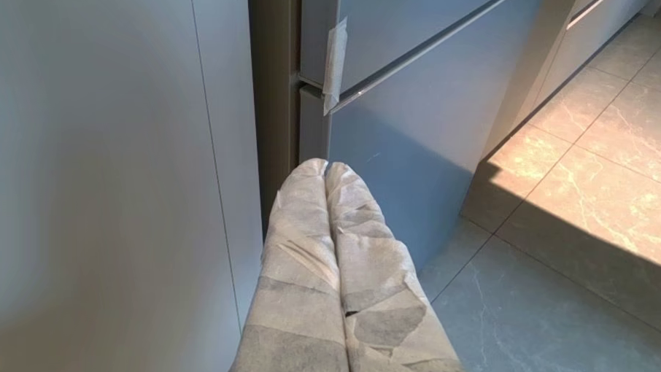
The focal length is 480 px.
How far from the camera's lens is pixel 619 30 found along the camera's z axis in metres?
2.313

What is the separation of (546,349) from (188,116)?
1098 mm

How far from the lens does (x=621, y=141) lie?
5.813ft

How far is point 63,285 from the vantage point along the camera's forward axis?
16.49 inches

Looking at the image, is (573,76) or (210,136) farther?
(573,76)

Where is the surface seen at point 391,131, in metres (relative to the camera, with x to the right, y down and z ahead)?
(0.082, -0.074, 0.666)

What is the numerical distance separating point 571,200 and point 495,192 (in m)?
0.233

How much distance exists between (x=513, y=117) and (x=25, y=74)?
1480mm

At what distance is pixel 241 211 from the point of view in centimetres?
60.9

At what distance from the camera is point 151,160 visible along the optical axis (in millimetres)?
439

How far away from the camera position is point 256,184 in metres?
0.610

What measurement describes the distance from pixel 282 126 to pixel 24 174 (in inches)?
11.73

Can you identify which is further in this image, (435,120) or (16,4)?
(435,120)

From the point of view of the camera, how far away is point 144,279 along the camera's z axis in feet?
1.689

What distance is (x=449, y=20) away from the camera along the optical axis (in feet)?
2.091

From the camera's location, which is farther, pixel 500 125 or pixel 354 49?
pixel 500 125

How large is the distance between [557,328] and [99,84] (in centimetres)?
123.3

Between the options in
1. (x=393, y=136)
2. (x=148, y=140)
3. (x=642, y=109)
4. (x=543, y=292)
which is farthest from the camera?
(x=642, y=109)

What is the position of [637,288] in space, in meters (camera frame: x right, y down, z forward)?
(0.818, 0.277, 1.340)

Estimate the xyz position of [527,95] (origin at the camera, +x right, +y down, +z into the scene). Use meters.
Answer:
(0.604, -0.278, 1.542)

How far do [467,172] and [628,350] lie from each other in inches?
23.67

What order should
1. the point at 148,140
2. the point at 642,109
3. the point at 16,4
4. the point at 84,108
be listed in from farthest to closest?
1. the point at 642,109
2. the point at 148,140
3. the point at 84,108
4. the point at 16,4

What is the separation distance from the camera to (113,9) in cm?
34.0
